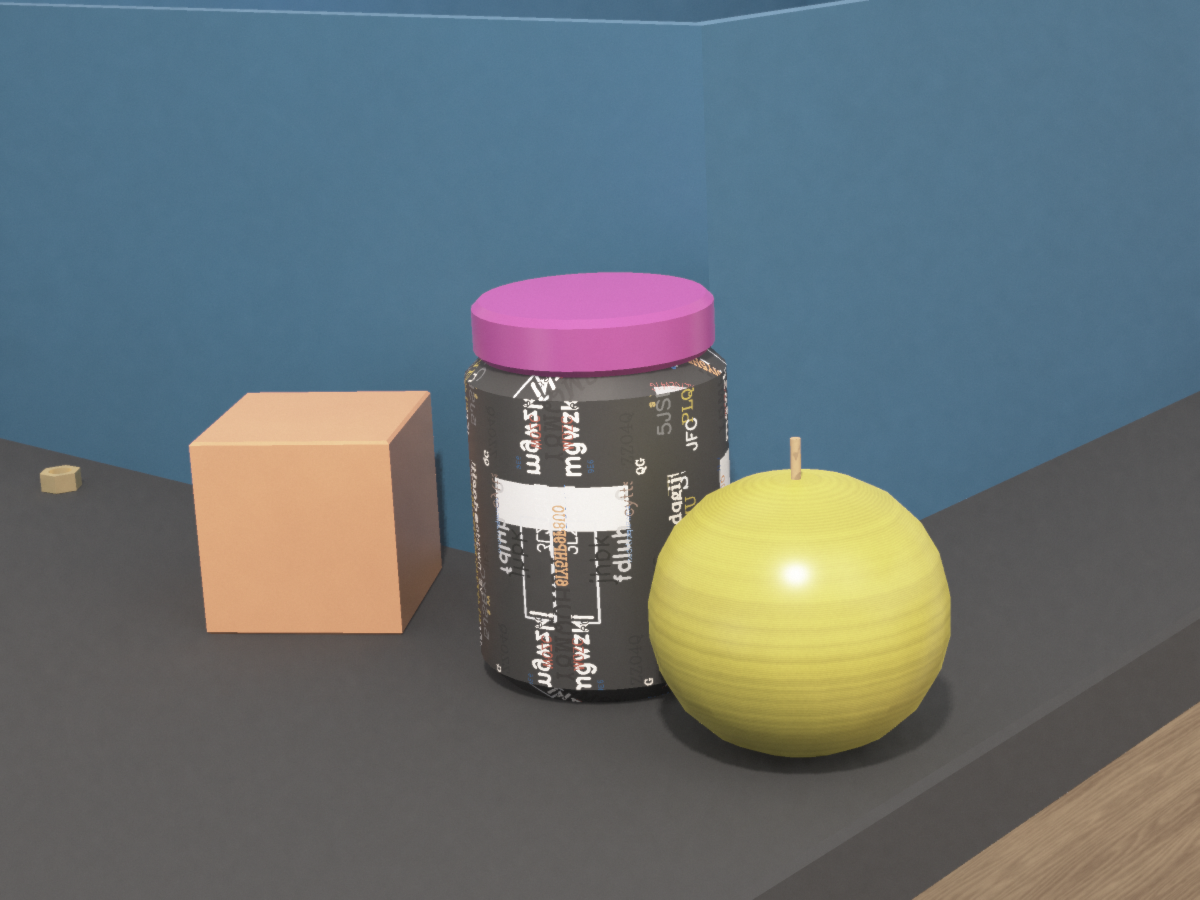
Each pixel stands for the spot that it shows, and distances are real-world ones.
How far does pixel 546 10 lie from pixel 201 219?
40.6cm

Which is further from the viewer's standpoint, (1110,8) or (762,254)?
(1110,8)

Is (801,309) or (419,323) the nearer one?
(801,309)

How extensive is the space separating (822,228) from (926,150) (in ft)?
0.19

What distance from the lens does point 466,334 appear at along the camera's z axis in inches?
27.39

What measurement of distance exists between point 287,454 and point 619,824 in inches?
6.81

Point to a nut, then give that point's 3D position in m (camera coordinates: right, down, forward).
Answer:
[60, 479], at (-0.194, 0.011, 0.802)

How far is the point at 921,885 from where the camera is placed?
538mm

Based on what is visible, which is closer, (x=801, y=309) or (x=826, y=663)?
(x=826, y=663)

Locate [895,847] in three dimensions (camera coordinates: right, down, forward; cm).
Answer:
(7.0, 9.4, 52.6)

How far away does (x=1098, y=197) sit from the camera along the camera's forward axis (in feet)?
2.59

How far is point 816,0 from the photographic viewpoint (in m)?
1.29

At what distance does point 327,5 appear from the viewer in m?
1.02

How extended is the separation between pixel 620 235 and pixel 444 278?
7.6cm

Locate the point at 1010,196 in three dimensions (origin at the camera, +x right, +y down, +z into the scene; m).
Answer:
(0.137, -0.085, 0.744)

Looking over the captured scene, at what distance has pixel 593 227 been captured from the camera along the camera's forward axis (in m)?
0.65

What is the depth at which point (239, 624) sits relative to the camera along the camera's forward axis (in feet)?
2.14

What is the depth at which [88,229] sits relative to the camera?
0.81 metres
